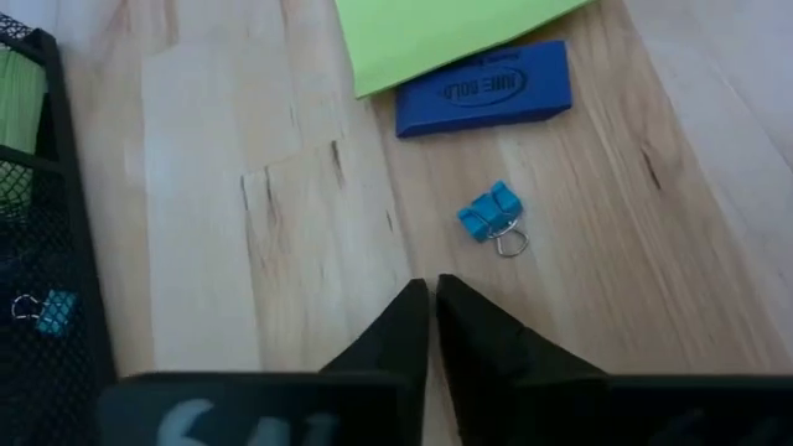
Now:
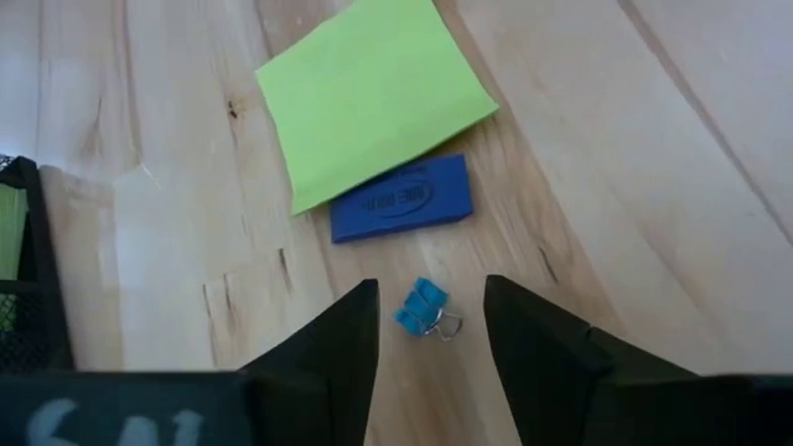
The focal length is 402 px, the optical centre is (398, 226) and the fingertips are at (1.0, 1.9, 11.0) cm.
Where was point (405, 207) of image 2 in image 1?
[490, 97]
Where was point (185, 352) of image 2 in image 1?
[217, 251]
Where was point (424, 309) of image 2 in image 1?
[495, 214]
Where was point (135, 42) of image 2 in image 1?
out of view
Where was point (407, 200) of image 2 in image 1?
[493, 88]
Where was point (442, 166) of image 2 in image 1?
[539, 53]
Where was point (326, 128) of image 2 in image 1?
out of view
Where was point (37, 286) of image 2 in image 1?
[57, 166]
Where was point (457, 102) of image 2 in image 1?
out of view
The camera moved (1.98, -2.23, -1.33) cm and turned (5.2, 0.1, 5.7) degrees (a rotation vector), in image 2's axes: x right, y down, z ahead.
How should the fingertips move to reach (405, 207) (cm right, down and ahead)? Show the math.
Same point in image 1: (490, 97)
Lens distortion: small
Without the rotation = (490, 97) rotated by (-5.2, -0.1, -5.7) degrees = (476, 128)
Parallax in y = 128 - 207 = -79 px
Pixels from centre = 128 - 226 = -98 px
Depth = (focal length · move down - pixels from centre · move ahead) / parallax = (402 · (-2.23) - (-98) · (-1.33)) / (-79) = (-896.46 - 130.34) / (-79) = -1026.8 / (-79) = 13.0 cm
Right of the camera = (x - centre x) · depth / focal length = (405 - 398) · 13.0 / 402 = 0.2 cm
Down from the camera = (y - centre y) · depth / focal length = (207 - 226) · 13.0 / 402 = -0.6 cm
From the fingertips = (right, down, depth) - fingertips = (0.2, -0.6, 13.0) - (1.0, 1.9, 11.0) = (-0.8, -2.5, 2.0) cm
Would closing now pinch that exact spot? no
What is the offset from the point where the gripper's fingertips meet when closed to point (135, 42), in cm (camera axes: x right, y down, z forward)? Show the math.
Same point in image 1: out of view, so can't triangulate
Estimated depth ≈ 21.3 cm
Right of the camera ≈ -14.1 cm
Down from the camera ≈ -9.9 cm
From the fingertips = (right, down, depth) - fingertips = (-14.1, -9.9, 21.3) - (1.0, 1.9, 11.0) = (-15.1, -11.8, 10.3) cm
Would closing now pinch that exact spot? no
